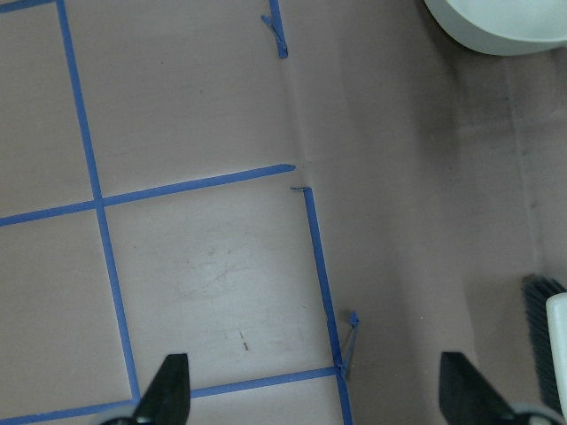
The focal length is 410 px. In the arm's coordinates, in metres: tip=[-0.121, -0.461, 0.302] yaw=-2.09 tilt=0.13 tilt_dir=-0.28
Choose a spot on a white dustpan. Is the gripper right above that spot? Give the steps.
White dustpan: pixel (512, 37)
Going straight down, the gripper lands at: (307, 268)
Offset right in the image: about 0.190 m
Offset up in the image: about 0.217 m
Image right, in the arm's axes = (cos(yaw), sin(yaw)) = (cos(-2.09), sin(-2.09)) = (-0.496, -0.868)
Image up, in the arm's axes = (-sin(yaw), cos(yaw)) = (0.868, -0.496)
Move = offset right * image right + offset up * image up = 0.190 * (-0.496, -0.868) + 0.217 * (0.868, -0.496) = (0.094, -0.273) m
Goal = tip + move = (-0.121, -0.461) + (0.094, -0.273) = (-0.027, -0.734) m
Distance to move = sqrt(0.094^2 + (-0.273)^2) = 0.289 m
Lined up (within 0.02 m)? 0.289 >= 0.02, so no
